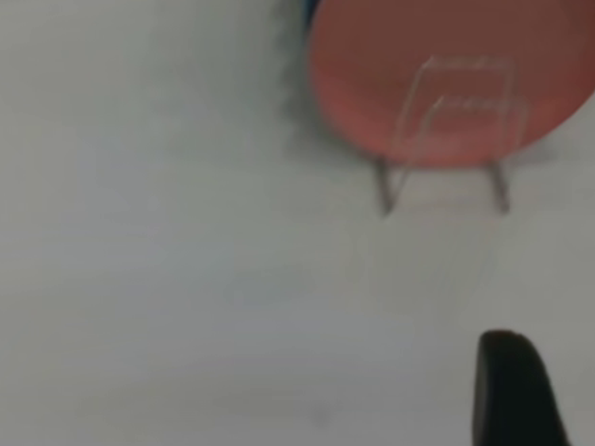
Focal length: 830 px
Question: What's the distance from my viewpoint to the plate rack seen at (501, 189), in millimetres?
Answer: 581 millimetres, roughly.

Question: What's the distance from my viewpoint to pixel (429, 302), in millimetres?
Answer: 528 millimetres, roughly.

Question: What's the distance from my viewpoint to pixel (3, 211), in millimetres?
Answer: 552 millimetres, roughly.

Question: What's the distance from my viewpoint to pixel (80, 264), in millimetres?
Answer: 533 millimetres, roughly.

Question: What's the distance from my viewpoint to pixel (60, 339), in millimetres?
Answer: 503 millimetres, roughly.

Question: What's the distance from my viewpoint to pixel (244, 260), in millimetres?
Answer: 540 millimetres, roughly.

